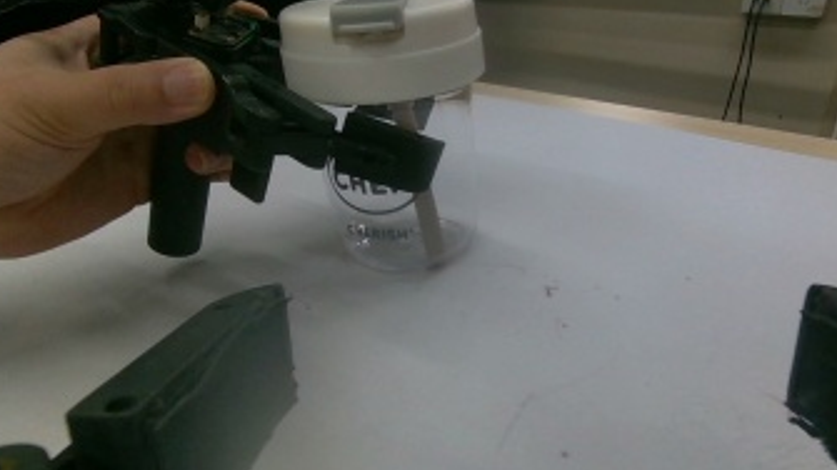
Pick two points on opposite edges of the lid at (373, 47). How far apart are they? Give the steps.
Real span ≈ 7.5 cm
Edges: (283, 55), (480, 38)
Span in pixels = √((480 - 283)² + (55 - 38)²) = 198 px
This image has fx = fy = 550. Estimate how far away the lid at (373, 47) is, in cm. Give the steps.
Depth = focal length · real span / span in pixels = 550 · 7.5 / 198 = 20.8 cm
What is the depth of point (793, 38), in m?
1.276
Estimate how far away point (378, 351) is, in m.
0.215
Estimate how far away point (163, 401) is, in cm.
6.0
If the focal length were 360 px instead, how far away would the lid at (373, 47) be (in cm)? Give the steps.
Depth = focal length · real span / span in pixels = 360 · 7.5 / 198 = 13.6 cm
